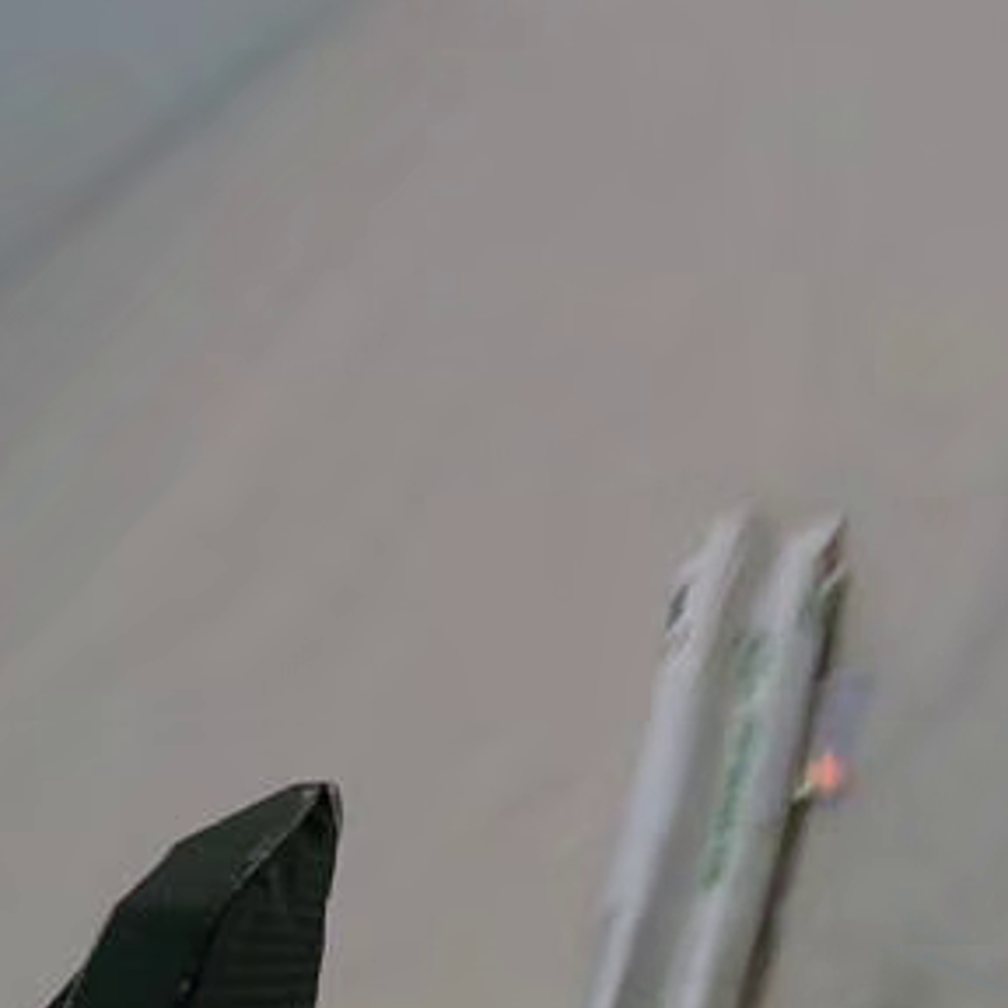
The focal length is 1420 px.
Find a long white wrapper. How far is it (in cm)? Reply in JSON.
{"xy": [687, 925], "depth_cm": 21.6}
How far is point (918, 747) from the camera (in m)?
0.211
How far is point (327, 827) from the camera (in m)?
0.110
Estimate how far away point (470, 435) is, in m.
0.379
